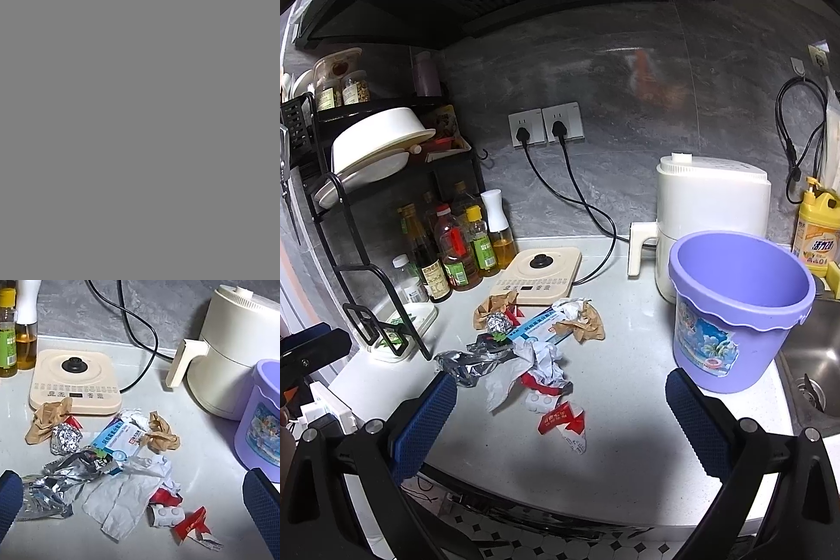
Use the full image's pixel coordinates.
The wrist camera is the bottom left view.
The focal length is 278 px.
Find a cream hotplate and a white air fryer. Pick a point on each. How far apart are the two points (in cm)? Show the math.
Cream hotplate: pixel (75, 380), depth ≈ 54.7 cm
White air fryer: pixel (245, 358), depth ≈ 49.6 cm
Difference in the image plane ≈ 33.2 cm
Depth difference = 54.7 - 49.6 = 5.1 cm
Distance = √(difference in the image plane² + depth difference²) = √(33.2² + 5.1²) = 33.6 cm
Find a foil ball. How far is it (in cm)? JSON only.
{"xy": [65, 437], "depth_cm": 40.1}
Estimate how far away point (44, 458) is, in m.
0.398
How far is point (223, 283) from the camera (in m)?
0.634
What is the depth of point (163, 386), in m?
0.653
